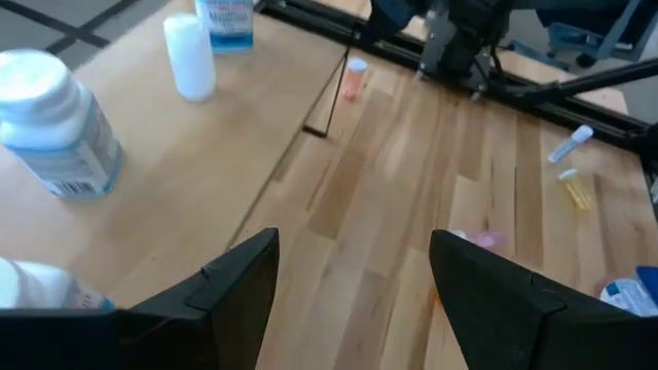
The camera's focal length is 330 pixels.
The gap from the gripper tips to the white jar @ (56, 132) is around 18 cm.
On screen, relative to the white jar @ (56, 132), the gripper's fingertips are lower.
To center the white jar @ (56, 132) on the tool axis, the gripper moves 16 cm left and 2 cm up.
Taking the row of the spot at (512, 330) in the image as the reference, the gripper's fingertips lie above it.
